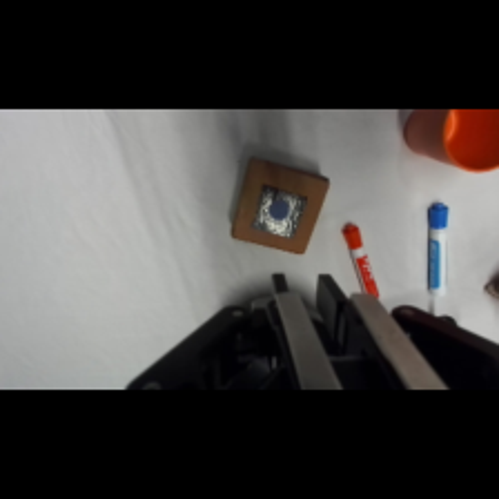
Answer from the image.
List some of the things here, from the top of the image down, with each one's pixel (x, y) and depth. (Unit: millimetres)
1. orange cup: [466, 139]; 281 mm
2. small brown object: [310, 186]; 285 mm
3. blue marker: [437, 212]; 323 mm
4. red marker: [353, 235]; 331 mm

